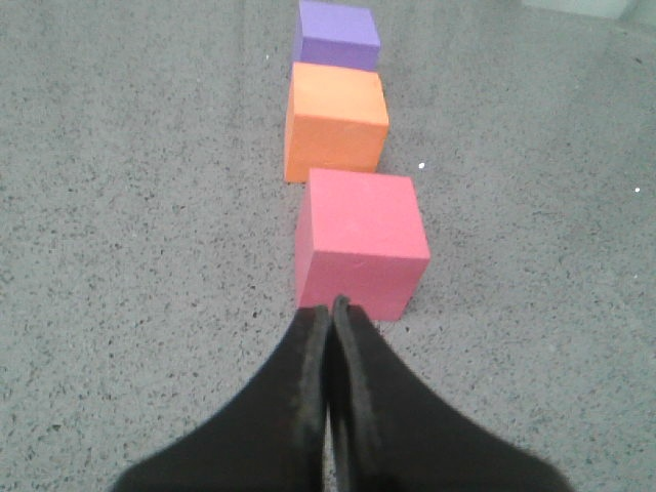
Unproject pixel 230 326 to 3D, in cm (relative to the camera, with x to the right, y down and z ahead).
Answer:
(-5.3, 5.5, 27.1)

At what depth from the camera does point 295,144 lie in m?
0.33

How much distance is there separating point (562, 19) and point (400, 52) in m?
0.27

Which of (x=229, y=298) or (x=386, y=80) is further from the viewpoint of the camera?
(x=386, y=80)

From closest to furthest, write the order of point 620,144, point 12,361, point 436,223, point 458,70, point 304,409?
point 304,409 → point 12,361 → point 436,223 → point 620,144 → point 458,70

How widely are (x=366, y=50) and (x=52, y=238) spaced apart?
0.26 m

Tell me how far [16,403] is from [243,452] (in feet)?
0.71

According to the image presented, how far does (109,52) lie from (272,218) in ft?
0.73

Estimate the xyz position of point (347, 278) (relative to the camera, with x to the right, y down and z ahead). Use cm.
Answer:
(1.0, 2.8, 25.7)

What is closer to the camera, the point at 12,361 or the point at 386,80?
the point at 12,361

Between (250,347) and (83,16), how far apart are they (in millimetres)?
358

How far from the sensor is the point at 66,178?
0.32 metres

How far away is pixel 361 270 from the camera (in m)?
0.25

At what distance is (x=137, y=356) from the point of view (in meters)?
0.25

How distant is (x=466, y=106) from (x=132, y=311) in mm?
342

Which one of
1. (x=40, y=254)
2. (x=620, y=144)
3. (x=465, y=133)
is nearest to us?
(x=40, y=254)

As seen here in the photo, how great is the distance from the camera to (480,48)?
21.64 inches

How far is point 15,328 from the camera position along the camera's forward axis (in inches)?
9.85

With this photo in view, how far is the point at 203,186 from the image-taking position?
0.34 m

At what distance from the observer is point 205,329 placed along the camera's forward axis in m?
0.27

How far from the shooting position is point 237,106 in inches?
15.90

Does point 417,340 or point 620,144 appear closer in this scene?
point 417,340

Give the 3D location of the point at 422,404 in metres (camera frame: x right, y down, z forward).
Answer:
(0.014, 0.027, 0.076)
